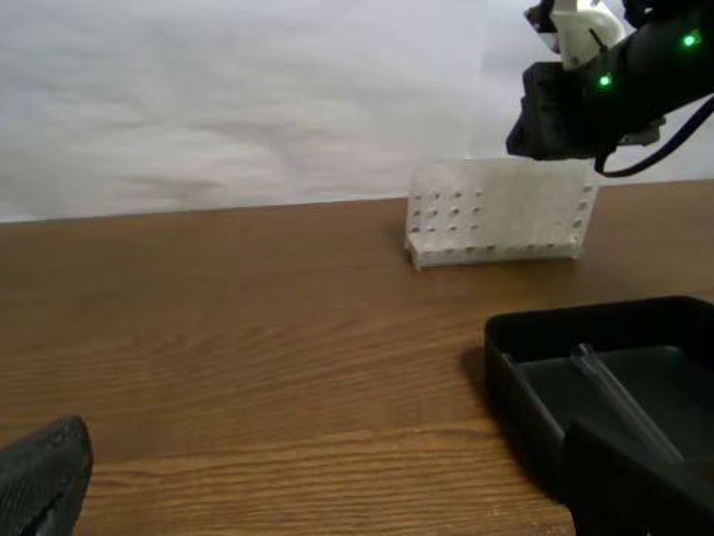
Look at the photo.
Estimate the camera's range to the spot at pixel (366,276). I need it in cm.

48.8 cm.

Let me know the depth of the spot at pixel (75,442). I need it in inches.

3.5 in.

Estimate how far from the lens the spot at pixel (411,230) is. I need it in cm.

49.2 cm.

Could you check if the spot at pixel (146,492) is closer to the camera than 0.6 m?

Yes.

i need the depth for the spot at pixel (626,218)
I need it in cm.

62.0 cm.

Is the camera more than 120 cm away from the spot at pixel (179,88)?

No.

